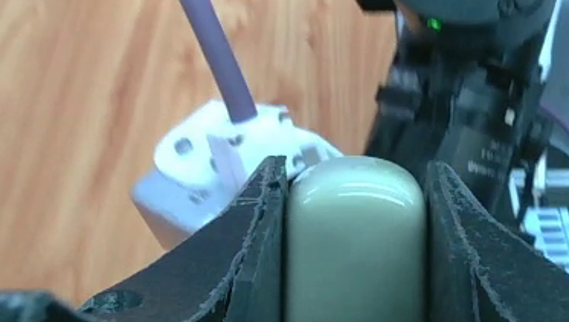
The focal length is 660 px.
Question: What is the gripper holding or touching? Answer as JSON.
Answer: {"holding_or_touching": "a smooth, pale object with a rounded end, between the black fingers"}

Question: Which is nearer to the camera, would you say: the spot at pixel <17, 89> or the spot near <354, 305>? Tell me briefly.
Answer: It's the spot near <354, 305>.

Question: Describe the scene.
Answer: Black gripper fingers at the bottom of the view are around a smooth, pale, rounded object. Behind it, a white object with dark spots and a purplish rod sits over a brown wood-grain surface. Dark mechanical-looking equipment fills much of the upper right, and the image is blurry.

Question: Guess how far the spot at pixel <197, 69> is from the lens. (Unit: centimetres) Round it. Tell me briefly.
Answer: Roughly 64 cm.

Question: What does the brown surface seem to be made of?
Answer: It seems to be made of wood or a wood-look material, with visible grain.

Question: Camera distance of the spot at pixel <205, 254>, in centimetres? Round it. Tell me briefly.
Answer: It's roughly 10 cm from the lens.

